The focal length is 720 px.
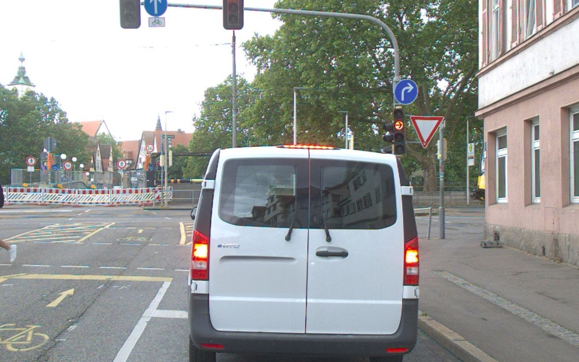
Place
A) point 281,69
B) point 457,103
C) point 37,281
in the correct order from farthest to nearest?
point 457,103 → point 281,69 → point 37,281

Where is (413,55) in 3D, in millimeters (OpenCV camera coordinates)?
(7554, -7328, 44279)

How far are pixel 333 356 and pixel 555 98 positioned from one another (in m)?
10.9

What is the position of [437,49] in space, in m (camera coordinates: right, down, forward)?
(8.90, -7.53, 43.69)

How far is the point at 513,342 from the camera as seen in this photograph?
7148mm

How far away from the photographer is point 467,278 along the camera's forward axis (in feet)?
40.4

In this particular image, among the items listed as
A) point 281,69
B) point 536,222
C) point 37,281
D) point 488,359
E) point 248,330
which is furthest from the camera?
point 281,69

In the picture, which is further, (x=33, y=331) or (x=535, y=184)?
(x=535, y=184)

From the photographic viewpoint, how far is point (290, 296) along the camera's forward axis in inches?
214

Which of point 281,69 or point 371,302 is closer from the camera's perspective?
point 371,302

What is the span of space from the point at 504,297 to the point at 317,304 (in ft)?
19.0

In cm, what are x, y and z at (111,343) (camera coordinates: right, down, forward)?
(-179, 156, 713)

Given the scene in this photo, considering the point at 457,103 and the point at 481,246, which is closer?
the point at 481,246

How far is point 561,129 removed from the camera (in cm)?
1432

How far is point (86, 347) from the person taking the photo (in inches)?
272

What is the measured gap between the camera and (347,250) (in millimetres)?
5488

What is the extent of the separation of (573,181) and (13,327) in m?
10.9

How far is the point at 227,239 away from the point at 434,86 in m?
40.7

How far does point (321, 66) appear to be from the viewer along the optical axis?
4231 cm

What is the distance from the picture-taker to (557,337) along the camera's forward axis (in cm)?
753

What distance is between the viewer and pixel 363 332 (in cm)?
548

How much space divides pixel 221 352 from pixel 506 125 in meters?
14.0

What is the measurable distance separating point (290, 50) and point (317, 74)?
2.16 m
